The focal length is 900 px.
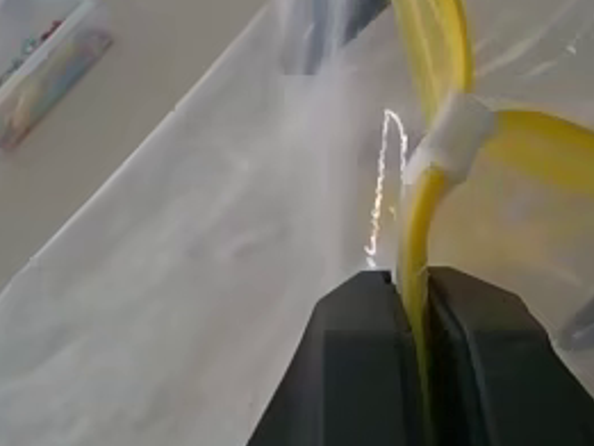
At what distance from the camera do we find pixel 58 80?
0.56 meters

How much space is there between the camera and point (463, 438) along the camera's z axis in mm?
71

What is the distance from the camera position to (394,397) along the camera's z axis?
7.1 cm

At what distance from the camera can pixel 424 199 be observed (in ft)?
0.31

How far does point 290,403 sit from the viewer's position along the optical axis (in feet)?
0.24

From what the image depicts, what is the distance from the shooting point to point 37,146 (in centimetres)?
53.1

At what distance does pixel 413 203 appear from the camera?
0.10 m
